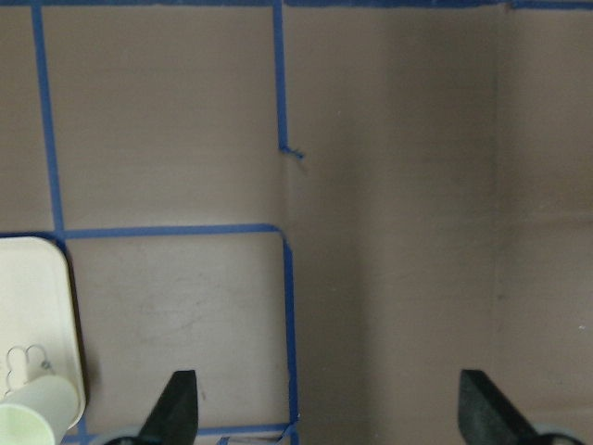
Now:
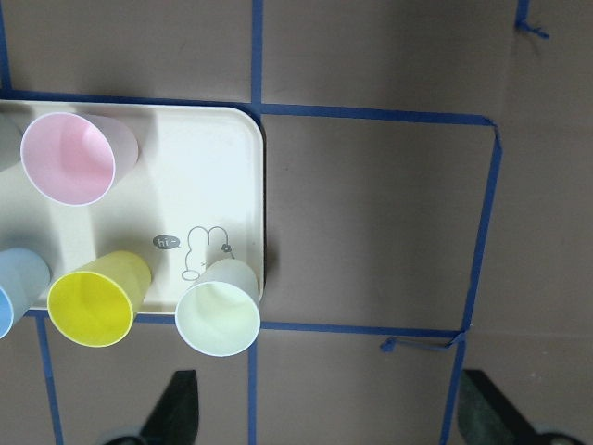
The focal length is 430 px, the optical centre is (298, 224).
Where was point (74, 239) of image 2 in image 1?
out of view
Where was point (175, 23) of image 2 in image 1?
out of view
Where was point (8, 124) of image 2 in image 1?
out of view
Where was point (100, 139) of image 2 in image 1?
out of view
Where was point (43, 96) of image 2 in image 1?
out of view
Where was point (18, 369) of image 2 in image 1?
out of view
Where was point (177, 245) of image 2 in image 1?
out of view
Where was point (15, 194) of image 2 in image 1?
out of view
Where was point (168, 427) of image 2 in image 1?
on the gripper
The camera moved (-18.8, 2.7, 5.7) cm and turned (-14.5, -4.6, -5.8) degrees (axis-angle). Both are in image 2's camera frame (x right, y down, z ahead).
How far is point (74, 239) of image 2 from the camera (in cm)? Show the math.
Match in image 1: out of view, so can't triangulate
Depth by eye ≈ 45.4 cm
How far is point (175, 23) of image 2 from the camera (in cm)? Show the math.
Match in image 1: out of view, so can't triangulate
Depth by eye ≈ 39.3 cm
